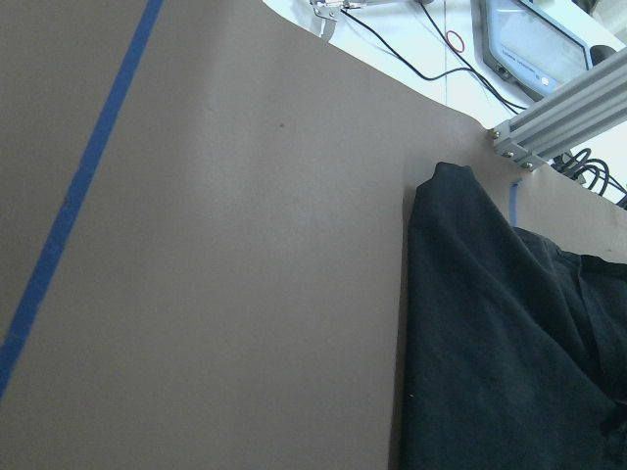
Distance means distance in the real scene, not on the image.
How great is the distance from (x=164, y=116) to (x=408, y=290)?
23.4 centimetres

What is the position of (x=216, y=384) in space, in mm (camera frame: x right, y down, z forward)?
(-60, 89, 278)

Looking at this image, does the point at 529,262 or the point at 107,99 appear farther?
the point at 529,262

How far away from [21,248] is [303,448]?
0.674 feet

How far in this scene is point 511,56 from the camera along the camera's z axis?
77.7 cm

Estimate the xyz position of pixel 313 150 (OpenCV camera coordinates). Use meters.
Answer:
(0.000, -0.073, 0.380)

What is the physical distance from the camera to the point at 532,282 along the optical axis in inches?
17.72

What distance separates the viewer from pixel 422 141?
0.456 m

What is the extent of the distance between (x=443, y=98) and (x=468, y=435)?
497mm

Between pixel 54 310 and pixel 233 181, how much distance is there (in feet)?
0.467

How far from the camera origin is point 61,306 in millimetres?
250

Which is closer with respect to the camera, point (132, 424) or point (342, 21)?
point (132, 424)

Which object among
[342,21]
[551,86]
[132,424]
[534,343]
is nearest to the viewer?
[132,424]

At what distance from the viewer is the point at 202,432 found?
26.5 centimetres

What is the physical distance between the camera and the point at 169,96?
32.7 centimetres

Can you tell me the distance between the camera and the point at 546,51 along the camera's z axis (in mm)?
857

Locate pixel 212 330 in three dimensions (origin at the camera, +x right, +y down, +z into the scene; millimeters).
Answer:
(-64, 59, 287)

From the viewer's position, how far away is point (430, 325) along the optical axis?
37.5 centimetres

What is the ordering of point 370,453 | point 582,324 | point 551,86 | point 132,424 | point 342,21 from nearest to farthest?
point 132,424
point 370,453
point 582,324
point 342,21
point 551,86

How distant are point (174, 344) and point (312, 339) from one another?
0.312 ft

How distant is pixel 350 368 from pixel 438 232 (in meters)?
0.155

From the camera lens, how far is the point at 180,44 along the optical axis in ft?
1.138

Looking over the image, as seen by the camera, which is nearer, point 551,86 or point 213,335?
point 213,335
